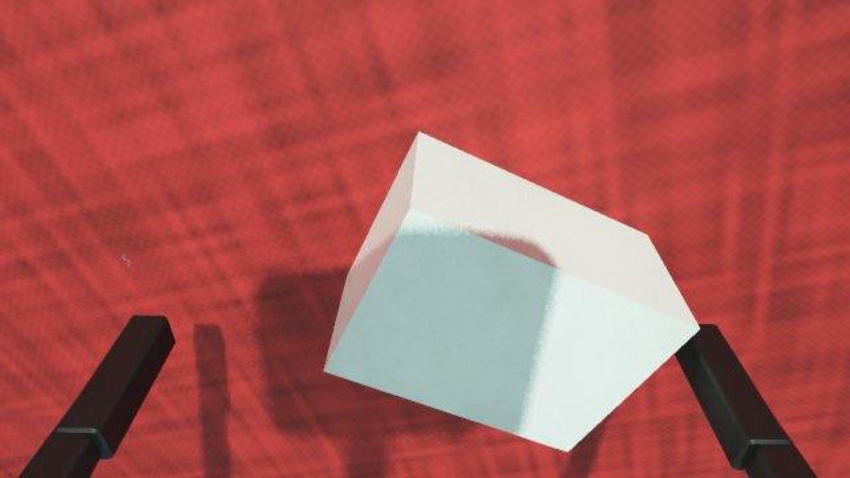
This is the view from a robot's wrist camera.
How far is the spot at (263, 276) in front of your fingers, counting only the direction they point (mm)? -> About 27 mm, forward only.
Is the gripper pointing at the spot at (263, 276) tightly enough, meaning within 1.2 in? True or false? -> false
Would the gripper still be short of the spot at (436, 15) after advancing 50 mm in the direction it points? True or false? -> false
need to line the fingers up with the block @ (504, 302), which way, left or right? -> Right for the block @ (504, 302).
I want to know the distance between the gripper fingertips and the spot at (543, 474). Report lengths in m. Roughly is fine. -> Looks like 0.10 m.
